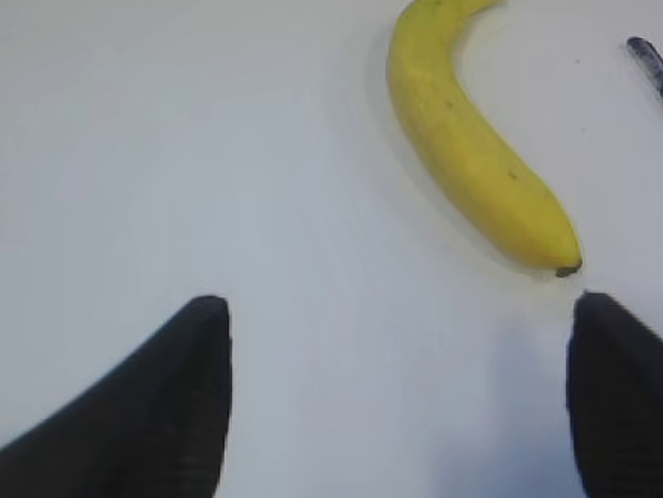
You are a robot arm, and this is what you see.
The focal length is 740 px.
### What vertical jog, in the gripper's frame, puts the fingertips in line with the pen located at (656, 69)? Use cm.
Down by 3.8cm

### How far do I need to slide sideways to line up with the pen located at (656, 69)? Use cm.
Right by 15.1cm

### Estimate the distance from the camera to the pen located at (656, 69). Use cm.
Approx. 43.1cm

